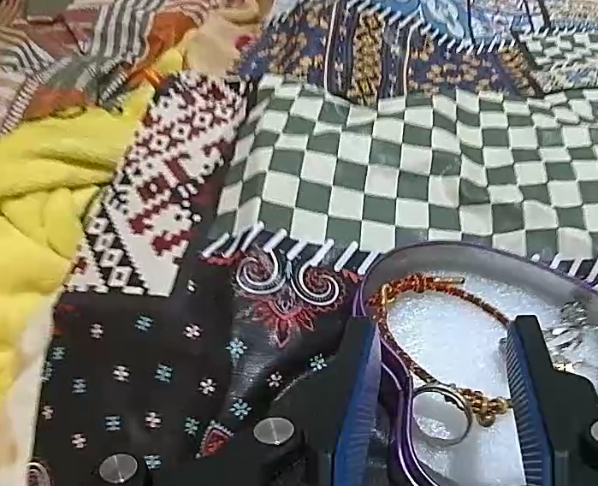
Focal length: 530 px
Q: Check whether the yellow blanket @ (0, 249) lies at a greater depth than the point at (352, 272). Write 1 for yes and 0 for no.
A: 1
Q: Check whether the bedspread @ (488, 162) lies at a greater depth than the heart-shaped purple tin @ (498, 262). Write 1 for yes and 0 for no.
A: 1
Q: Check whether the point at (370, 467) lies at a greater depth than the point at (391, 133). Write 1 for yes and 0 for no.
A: 0
